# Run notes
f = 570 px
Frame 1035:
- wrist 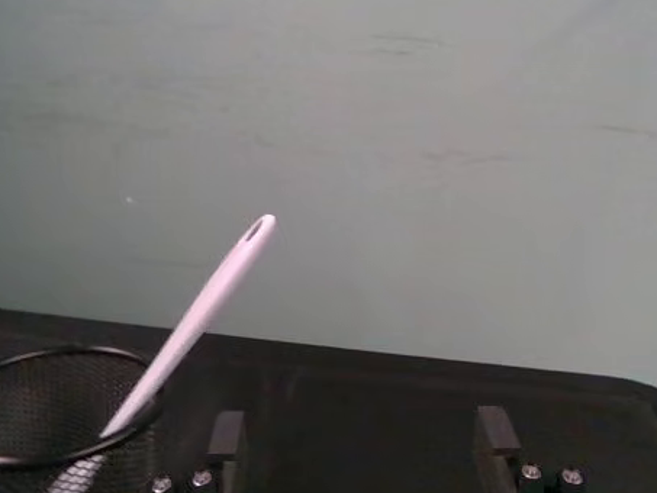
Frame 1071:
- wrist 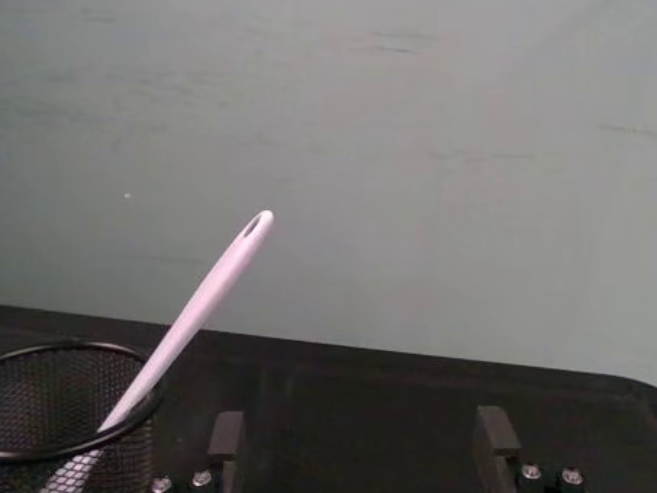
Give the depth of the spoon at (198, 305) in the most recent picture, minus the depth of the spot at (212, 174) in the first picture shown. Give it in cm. -57.3 centimeters
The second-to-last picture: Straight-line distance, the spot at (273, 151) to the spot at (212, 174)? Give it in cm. around 9.4 centimeters
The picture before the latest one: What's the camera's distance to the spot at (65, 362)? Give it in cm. around 27.8 centimeters
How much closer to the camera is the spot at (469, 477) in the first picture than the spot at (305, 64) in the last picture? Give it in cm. 37.7 centimeters
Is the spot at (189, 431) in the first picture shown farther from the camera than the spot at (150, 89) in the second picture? no
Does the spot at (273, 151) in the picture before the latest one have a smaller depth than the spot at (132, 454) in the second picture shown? no
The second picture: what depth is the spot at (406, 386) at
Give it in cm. around 46.2 centimeters
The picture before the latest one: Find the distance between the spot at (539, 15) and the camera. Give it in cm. around 71.4 centimeters
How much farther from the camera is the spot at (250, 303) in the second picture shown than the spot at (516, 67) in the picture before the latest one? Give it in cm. 12.6 centimeters
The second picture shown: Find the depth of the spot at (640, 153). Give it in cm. around 76.1 centimeters
